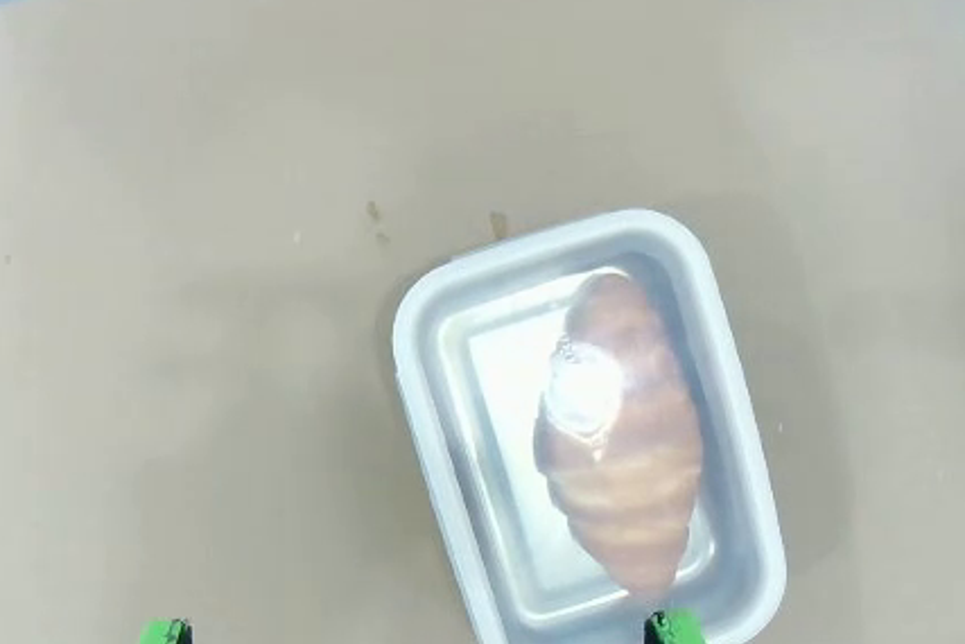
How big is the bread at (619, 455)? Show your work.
Actual span ≈ 13.8 cm
Opposite edges: (619, 274), (619, 584)
Apparent span = 584 − 274 = 310 px
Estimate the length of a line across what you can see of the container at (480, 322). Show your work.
Actual span ≈ 13.8 cm
Opposite edges: (432, 503), (750, 409)
Apparent span = √((750 − 432)² + (503 − 409)²) = 332 px
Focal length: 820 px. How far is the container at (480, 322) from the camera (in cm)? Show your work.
Distance from the camera = focal length × actual span / apparent span = 820 × 13.8 / 332 = 34.1 cm
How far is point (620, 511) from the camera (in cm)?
33.8
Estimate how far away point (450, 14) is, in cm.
36.1
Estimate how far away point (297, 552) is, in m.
0.39
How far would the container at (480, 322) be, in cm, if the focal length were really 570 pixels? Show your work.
Distance from the camera = focal length × actual span / apparent span = 570 × 13.8 / 332 = 23.7 cm
